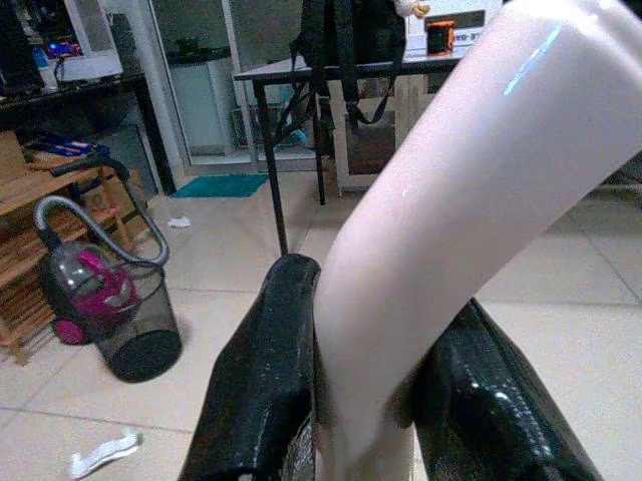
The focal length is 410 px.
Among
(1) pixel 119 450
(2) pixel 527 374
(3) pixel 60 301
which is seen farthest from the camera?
(3) pixel 60 301

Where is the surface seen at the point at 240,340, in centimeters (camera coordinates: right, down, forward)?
(-1.2, 1.6, 6.3)

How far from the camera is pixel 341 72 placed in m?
1.00

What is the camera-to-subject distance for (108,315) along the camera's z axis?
37.60 inches

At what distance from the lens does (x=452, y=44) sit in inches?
43.98

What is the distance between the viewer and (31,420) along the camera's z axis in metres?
0.97

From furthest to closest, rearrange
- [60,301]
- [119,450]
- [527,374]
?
[60,301], [119,450], [527,374]

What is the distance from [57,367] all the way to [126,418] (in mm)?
336

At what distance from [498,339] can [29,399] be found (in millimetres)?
1291

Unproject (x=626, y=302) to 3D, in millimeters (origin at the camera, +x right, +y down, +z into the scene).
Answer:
(820, 181, 1087)

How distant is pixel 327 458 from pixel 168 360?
108.8 centimetres

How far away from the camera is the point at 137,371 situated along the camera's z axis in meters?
1.01

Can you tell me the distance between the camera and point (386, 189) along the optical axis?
62 mm

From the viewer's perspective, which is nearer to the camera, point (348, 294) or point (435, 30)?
point (348, 294)

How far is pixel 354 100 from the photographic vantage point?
3.335 feet

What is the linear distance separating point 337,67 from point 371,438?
106.6 centimetres

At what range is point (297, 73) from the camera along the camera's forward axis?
111.3cm

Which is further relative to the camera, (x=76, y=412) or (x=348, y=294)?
(x=76, y=412)

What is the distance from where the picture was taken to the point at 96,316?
1024 millimetres

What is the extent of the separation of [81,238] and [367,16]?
1103 mm

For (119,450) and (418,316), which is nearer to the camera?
(418,316)

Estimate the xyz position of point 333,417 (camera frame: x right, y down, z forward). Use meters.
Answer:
(0.002, 0.032, 0.072)

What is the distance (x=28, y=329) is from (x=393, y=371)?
1.43 m
